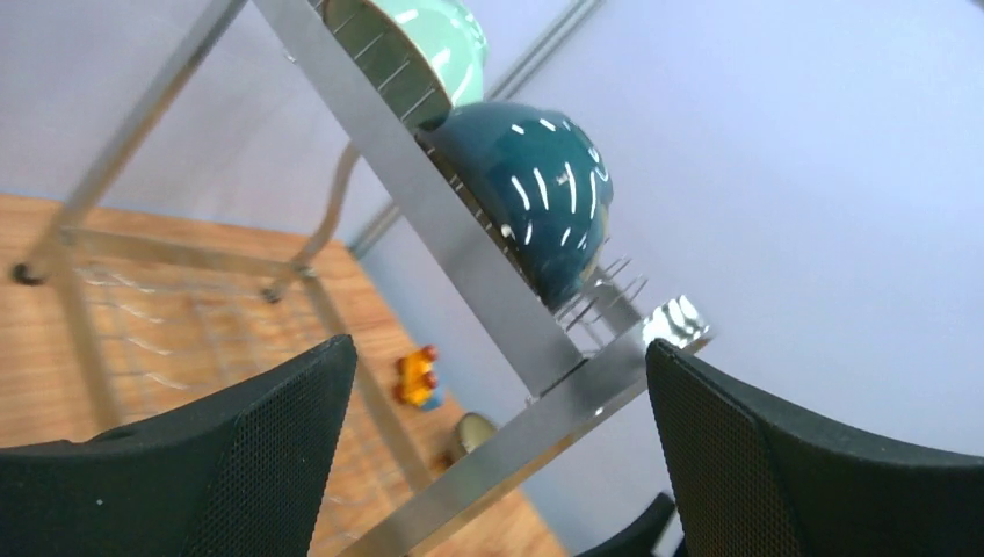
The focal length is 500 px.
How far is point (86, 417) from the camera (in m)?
0.406
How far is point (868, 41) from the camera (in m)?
0.691
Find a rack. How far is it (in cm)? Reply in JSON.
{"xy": [154, 295], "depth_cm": 54.0}
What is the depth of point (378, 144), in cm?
27.9
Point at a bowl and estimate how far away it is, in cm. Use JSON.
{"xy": [521, 156], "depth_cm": 23.1}
